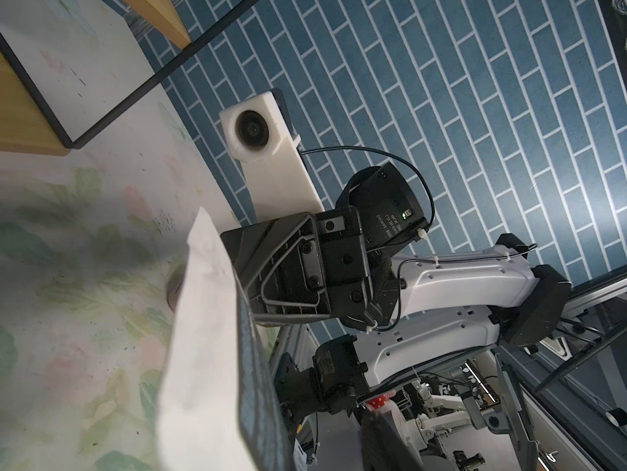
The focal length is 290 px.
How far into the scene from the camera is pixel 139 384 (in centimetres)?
24.5

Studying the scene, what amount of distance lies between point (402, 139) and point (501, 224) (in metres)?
0.302

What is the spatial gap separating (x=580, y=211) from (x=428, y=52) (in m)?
0.480

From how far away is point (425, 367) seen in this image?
1.495 feet

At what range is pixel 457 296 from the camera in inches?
13.57

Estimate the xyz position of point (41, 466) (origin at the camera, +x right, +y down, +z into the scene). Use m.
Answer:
(-0.170, 0.134, 0.159)

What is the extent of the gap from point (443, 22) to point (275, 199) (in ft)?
2.179

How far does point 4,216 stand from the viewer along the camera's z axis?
0.209m

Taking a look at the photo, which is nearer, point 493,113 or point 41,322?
point 41,322

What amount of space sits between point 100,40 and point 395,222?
1.823 feet

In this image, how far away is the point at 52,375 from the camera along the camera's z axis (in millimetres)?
188

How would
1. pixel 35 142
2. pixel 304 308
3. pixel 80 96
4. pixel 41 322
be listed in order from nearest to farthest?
1. pixel 304 308
2. pixel 41 322
3. pixel 35 142
4. pixel 80 96

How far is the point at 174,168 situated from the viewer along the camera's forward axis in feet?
1.626

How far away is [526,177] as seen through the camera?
67.8 centimetres

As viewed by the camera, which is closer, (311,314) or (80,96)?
(311,314)

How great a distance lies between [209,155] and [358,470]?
77.8 centimetres

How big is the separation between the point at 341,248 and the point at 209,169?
0.548m

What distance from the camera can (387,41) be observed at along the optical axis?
25.37 inches

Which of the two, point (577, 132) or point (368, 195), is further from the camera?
point (577, 132)

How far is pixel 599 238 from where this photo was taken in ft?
2.273

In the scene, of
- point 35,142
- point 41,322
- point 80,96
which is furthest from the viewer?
point 80,96

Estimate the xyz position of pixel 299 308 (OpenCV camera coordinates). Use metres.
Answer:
(-0.009, 0.039, 0.159)

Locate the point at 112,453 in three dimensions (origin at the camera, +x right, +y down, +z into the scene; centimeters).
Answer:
(-15.3, 15.4, 19.7)
